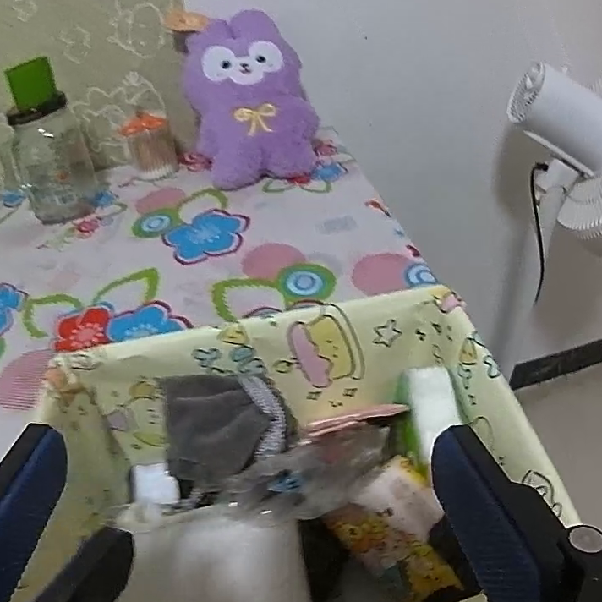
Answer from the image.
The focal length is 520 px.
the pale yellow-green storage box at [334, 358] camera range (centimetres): 24.4
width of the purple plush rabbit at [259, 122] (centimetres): 12.2
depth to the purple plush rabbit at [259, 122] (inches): 21.1
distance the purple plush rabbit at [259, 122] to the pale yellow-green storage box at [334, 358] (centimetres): 36.1
